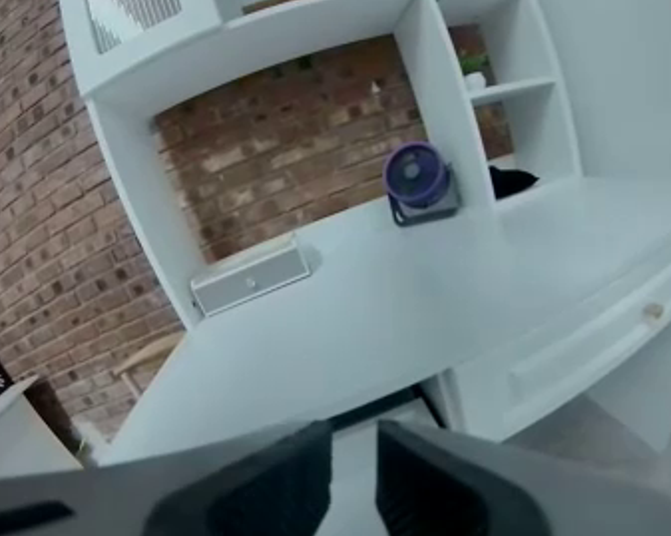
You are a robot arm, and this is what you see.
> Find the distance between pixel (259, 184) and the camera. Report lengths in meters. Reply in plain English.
Approximately 0.813 m.
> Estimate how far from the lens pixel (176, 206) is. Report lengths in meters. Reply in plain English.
0.706 m or so.
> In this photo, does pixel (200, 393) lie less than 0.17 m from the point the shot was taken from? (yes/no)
No.
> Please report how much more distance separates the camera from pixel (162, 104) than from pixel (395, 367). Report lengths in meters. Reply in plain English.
Close to 0.366 m.
